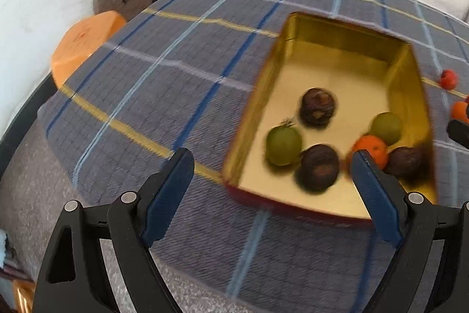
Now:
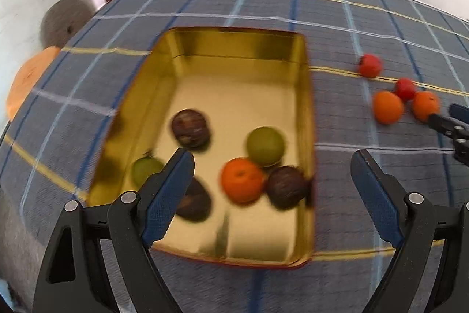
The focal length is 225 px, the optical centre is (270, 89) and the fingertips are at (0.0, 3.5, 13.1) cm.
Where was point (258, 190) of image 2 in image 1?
[385, 164]
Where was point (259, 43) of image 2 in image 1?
[369, 42]
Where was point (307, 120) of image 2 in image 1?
[416, 114]
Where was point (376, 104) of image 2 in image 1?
[453, 112]
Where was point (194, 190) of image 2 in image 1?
[332, 159]
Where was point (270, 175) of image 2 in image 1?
[392, 153]
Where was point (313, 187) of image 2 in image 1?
[432, 168]
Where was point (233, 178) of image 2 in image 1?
[372, 151]
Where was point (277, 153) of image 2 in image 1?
[399, 135]
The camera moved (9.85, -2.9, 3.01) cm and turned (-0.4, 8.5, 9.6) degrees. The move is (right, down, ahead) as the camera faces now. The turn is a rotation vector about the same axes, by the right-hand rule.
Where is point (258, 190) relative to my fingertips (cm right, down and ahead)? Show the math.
Match in image 1: (385, 164)
Lens distortion: too large to triangulate
Depth by eye ~ 16.9 cm
Right of the camera ~ -1.0 cm
Down from the camera ~ 8.2 cm
Offset = (right, down, depth) - fingertips = (-1.0, 8.2, 16.9) - (0.0, 3.5, 13.1) = (-1.0, 4.7, 3.8) cm
Would closing now pinch that exact spot? no
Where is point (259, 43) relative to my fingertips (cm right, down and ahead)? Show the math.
Match in image 1: (369, 42)
Lens distortion: too large to triangulate
Depth by eye ~ 27.3 cm
Right of the camera = (x - centre x) * depth / focal length = (259 - 270) * 27.3 / 225 = -1.3 cm
Down from the camera = (y - centre y) * depth / focal length = (43 - 89) * 27.3 / 225 = -5.6 cm
Offset = (right, down, depth) - fingertips = (-1.3, -5.6, 27.3) - (0.0, 3.5, 13.1) = (-1.3, -9.1, 14.2) cm
Would closing now pinch that exact spot? no
